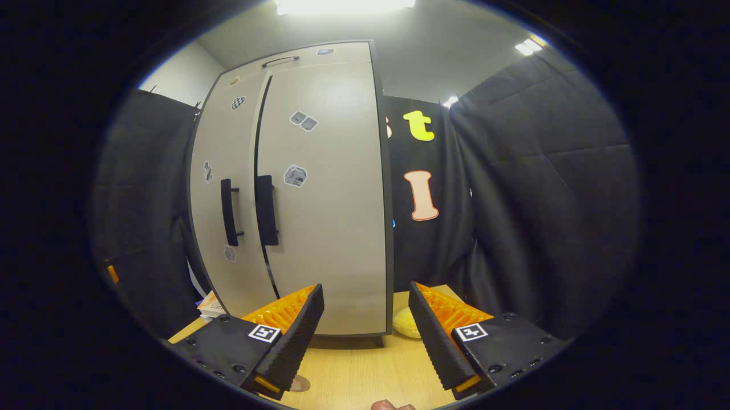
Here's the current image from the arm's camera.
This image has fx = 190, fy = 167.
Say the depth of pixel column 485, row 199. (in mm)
Close to 856 mm.
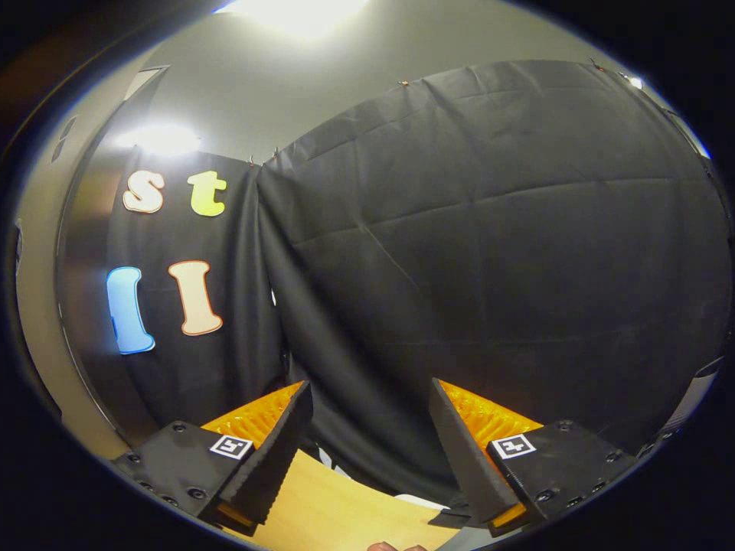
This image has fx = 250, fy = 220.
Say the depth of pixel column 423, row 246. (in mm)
Close to 577 mm.
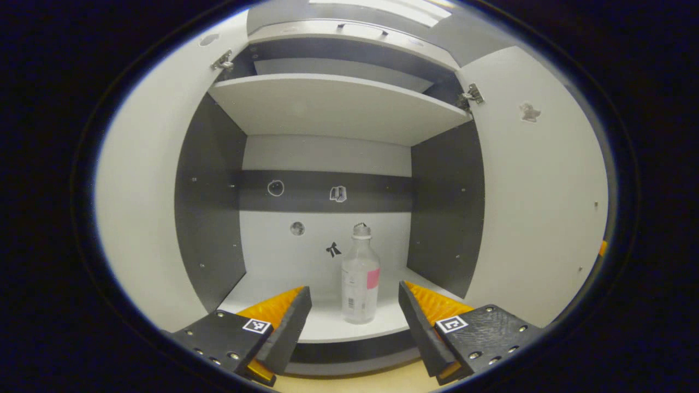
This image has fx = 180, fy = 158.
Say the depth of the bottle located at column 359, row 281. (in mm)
Close to 241 mm.
